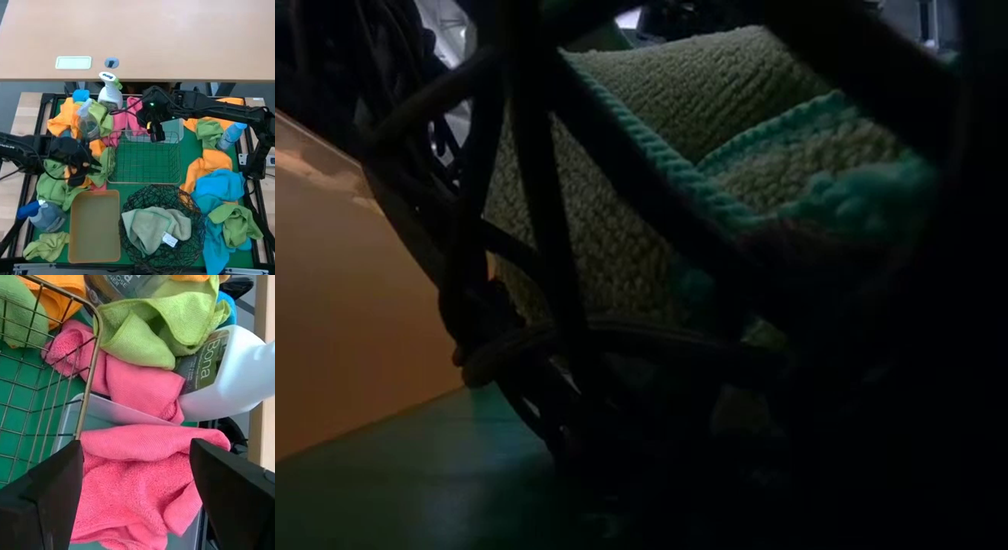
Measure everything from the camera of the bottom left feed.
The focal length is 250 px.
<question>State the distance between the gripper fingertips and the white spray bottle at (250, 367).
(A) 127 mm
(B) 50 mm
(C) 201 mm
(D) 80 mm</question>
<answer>C</answer>
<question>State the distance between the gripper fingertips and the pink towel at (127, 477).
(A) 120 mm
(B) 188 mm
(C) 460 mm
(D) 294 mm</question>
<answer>B</answer>
